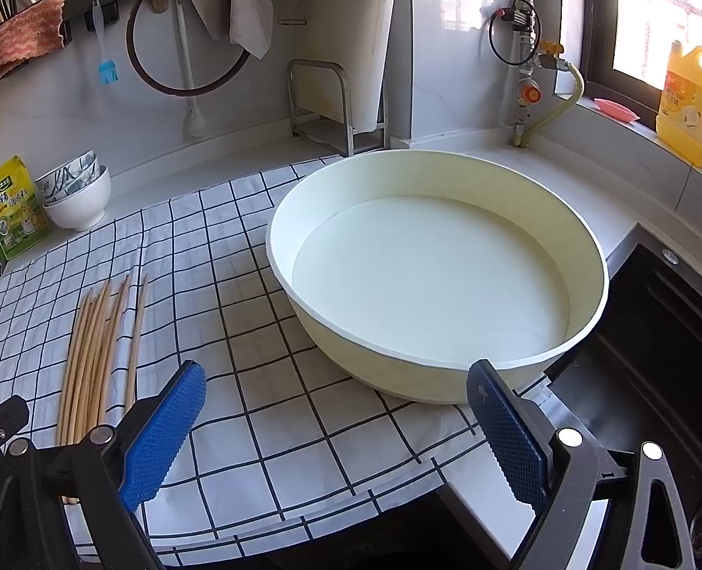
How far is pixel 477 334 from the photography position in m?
0.246

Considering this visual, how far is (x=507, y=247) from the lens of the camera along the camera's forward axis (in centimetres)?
31.9

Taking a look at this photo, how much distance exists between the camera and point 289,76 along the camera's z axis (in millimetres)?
546

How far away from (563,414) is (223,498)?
0.252 metres

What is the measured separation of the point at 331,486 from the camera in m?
0.183

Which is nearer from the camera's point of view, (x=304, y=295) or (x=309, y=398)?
(x=309, y=398)

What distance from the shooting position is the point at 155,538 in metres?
0.143

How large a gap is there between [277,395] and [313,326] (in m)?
0.071

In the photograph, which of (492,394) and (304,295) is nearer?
(492,394)

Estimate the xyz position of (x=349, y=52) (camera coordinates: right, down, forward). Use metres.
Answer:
(0.002, -0.333, 0.397)

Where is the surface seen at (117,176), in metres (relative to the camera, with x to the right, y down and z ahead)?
(-0.435, -0.203, 0.491)

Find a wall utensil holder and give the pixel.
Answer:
(76, 0)

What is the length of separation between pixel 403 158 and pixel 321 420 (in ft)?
0.955

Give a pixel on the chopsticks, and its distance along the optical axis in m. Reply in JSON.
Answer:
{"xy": [98, 355], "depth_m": 0.250}

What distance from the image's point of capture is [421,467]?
7.56 inches

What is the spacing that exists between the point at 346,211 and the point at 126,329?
267 millimetres

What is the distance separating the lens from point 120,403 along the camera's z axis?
0.217 metres

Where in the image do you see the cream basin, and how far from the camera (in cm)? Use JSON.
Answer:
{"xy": [439, 268], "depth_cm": 30.0}

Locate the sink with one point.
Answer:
[673, 372]

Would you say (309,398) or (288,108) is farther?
(288,108)

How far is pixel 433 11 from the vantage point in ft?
1.199
